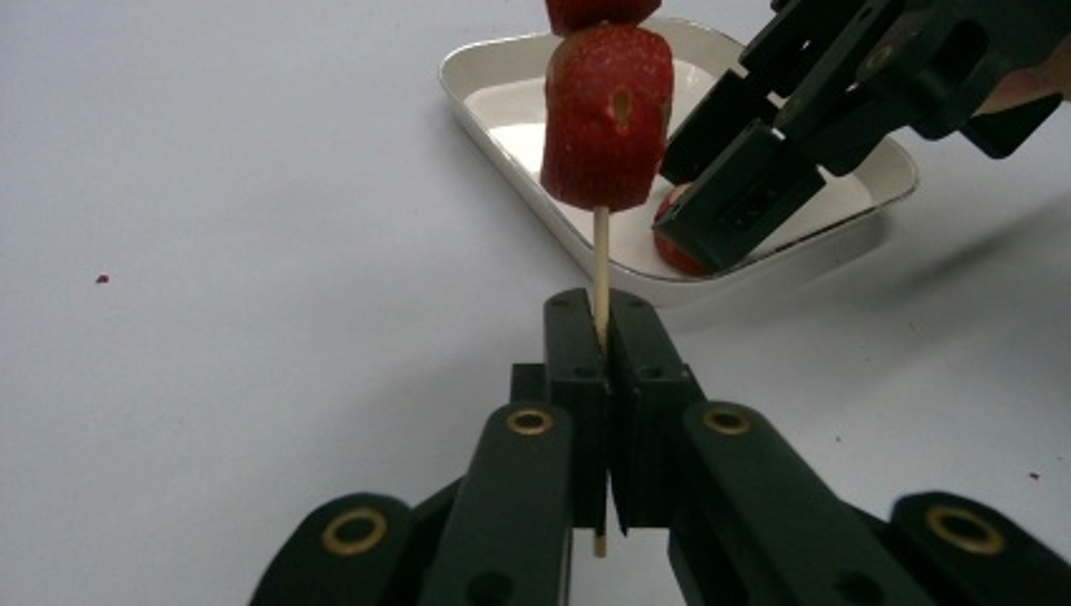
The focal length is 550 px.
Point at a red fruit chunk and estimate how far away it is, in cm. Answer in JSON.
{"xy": [612, 61], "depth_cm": 7.2}
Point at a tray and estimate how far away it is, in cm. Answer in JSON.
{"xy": [493, 69], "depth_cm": 23.7}
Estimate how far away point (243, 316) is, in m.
0.151
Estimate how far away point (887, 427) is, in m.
0.149
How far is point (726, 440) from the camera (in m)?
0.058
